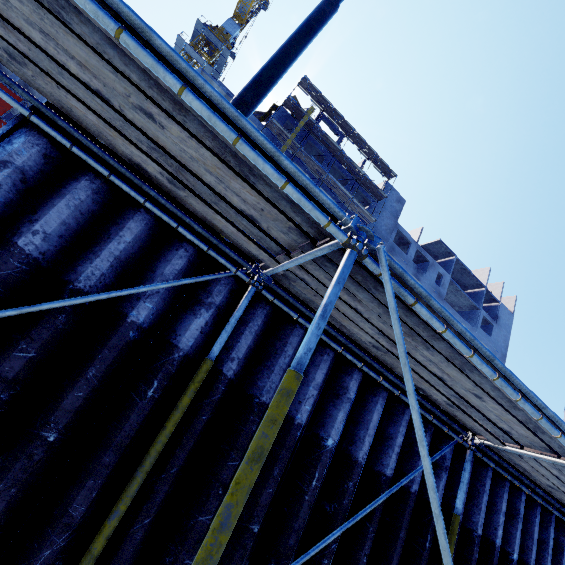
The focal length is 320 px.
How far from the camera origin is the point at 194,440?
114 inches

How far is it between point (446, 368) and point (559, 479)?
3093 mm

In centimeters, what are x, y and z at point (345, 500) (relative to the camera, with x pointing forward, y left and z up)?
(357, -70, -243)

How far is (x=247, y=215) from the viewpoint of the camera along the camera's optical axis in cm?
263

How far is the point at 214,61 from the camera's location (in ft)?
151

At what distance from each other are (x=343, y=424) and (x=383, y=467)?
0.82m

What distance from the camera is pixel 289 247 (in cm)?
275

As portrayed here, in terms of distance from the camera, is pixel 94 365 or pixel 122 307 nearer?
pixel 94 365

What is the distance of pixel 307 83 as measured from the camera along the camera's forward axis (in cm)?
3607

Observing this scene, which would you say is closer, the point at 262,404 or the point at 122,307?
the point at 122,307

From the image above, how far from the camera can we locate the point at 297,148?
33826mm

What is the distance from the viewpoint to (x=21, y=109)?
99.4 inches

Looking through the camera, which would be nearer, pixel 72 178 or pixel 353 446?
pixel 72 178

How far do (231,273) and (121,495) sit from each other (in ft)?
6.72

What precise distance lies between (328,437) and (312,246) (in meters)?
2.32

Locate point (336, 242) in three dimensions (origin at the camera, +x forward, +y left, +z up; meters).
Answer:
(2.27, -0.38, 0.28)

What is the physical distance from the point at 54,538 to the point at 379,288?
120 inches

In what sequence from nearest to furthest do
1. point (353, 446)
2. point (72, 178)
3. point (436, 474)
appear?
point (72, 178) → point (353, 446) → point (436, 474)

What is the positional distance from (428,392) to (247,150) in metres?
3.60

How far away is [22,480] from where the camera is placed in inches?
89.3

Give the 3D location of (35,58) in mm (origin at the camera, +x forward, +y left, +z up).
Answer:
(2195, 1711, 1552)

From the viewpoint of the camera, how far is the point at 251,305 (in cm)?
345

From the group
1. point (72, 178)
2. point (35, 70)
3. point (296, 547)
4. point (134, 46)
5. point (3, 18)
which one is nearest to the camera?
point (134, 46)
